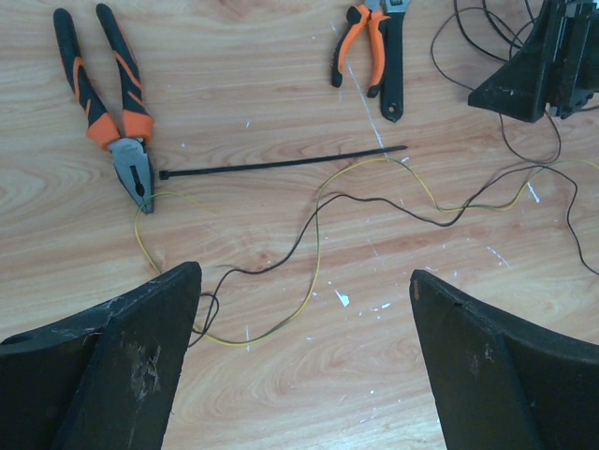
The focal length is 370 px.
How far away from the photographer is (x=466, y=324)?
0.312 ft

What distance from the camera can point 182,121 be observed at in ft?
1.128

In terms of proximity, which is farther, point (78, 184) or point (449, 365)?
point (78, 184)

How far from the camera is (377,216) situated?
0.365m

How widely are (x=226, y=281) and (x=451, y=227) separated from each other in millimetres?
233

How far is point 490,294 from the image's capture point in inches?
14.69

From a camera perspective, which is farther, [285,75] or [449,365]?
[285,75]

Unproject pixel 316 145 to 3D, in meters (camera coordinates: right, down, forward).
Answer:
(0.012, -0.082, 0.366)

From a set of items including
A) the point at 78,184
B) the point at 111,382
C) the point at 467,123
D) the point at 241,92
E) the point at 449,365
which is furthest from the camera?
the point at 467,123

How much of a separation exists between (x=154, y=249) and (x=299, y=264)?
0.128 metres

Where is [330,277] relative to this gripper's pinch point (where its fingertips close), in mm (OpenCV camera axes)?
(25, 28, 195)

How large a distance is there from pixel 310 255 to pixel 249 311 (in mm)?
75

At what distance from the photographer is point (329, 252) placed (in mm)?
348

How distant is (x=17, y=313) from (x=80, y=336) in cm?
28.3

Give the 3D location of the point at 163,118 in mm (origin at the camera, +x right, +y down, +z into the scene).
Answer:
(-133, -103, 341)

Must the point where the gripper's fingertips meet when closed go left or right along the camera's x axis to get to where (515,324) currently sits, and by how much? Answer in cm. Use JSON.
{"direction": "right", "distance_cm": 5.2}

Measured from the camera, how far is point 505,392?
7.6cm

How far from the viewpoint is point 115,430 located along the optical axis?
8.6 cm

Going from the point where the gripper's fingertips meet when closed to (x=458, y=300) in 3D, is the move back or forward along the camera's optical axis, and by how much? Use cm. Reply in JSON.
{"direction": "back", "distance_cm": 4.4}

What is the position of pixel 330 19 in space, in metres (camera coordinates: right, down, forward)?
(0.028, -0.229, 0.398)

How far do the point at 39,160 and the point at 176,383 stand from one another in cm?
28.6

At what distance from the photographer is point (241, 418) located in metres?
0.306

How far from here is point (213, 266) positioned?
1.066ft

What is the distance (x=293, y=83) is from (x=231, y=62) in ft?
0.214

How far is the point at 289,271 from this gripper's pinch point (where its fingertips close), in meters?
0.190

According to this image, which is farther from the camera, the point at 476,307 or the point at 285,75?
the point at 285,75

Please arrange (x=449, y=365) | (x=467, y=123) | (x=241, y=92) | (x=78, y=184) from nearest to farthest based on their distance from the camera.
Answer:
(x=449, y=365)
(x=78, y=184)
(x=241, y=92)
(x=467, y=123)
